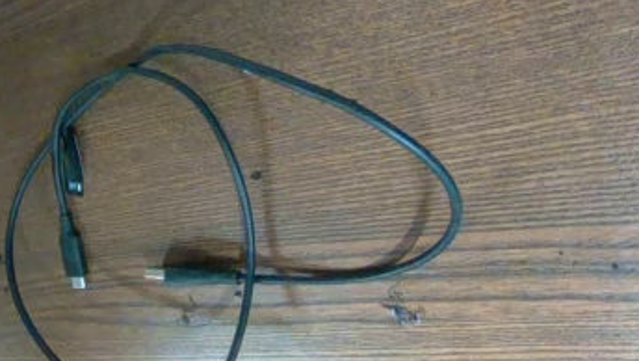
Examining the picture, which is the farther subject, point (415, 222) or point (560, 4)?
point (415, 222)

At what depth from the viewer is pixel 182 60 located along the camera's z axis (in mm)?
272

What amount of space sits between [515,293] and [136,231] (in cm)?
18.1

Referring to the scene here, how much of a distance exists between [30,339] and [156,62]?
0.625 feet

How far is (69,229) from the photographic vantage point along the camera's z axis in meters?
0.31

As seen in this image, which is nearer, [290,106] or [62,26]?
[290,106]

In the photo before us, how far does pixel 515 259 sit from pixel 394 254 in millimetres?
47

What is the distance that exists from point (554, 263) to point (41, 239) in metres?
0.26

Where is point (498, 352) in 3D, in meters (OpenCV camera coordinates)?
(0.071, 0.068, 0.241)

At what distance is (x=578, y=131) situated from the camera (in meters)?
0.22

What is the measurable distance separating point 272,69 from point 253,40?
0.64 inches

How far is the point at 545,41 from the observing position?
21.5 centimetres

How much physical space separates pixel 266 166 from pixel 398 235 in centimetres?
6.5

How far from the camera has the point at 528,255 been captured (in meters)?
0.23

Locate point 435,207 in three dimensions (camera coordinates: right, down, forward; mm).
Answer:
(45, 11, 240)

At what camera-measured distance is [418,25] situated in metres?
0.23

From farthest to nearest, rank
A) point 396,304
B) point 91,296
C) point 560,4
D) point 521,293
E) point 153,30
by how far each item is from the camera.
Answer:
point 91,296 → point 153,30 → point 396,304 → point 521,293 → point 560,4

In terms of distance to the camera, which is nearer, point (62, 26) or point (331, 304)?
point (331, 304)

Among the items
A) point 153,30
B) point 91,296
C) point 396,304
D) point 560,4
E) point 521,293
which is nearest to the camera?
point 560,4

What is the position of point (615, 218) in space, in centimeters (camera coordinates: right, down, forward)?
(10.4, 1.4, 21.7)

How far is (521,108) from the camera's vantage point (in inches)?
8.74

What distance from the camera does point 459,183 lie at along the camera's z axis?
235 millimetres

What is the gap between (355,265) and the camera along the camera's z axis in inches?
10.15
